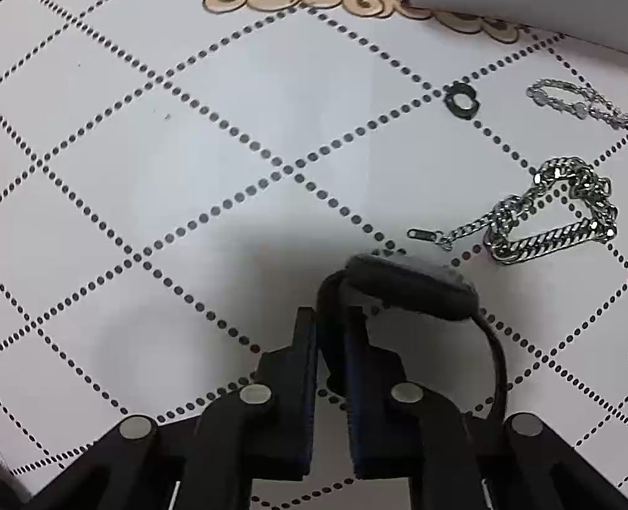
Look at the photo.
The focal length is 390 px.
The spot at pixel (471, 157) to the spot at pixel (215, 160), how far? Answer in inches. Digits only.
3.6
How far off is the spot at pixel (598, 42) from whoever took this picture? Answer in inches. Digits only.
5.1
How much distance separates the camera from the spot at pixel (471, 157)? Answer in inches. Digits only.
5.1
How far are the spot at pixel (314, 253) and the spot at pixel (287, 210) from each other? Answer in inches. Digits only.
0.7
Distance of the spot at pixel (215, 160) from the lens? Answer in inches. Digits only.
5.1
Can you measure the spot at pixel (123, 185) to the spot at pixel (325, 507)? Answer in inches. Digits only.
5.8
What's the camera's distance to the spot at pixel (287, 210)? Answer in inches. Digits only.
5.1
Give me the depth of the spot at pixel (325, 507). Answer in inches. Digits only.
5.3
